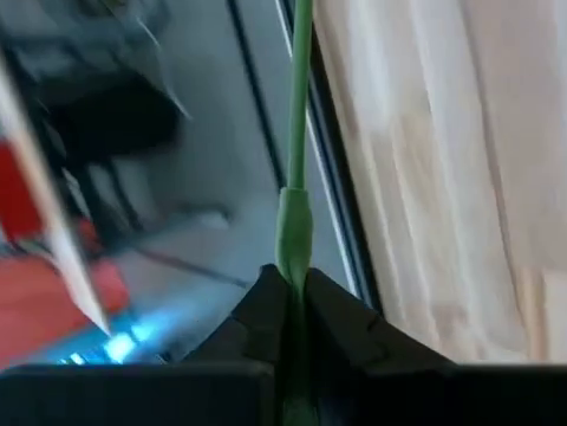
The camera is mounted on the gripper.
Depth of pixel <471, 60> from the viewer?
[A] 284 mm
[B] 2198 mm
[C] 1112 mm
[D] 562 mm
[A] 284 mm
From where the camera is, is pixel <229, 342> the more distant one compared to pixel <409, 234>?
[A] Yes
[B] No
[B] No
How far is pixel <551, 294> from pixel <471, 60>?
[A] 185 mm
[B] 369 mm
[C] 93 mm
[A] 185 mm
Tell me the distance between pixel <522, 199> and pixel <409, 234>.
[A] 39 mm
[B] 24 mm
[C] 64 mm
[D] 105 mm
[D] 105 mm
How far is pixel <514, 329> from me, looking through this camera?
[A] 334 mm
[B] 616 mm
[A] 334 mm
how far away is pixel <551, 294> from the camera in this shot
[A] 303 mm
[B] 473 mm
[A] 303 mm
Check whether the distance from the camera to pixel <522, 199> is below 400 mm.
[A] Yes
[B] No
[A] Yes
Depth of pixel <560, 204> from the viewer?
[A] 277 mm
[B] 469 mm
[A] 277 mm
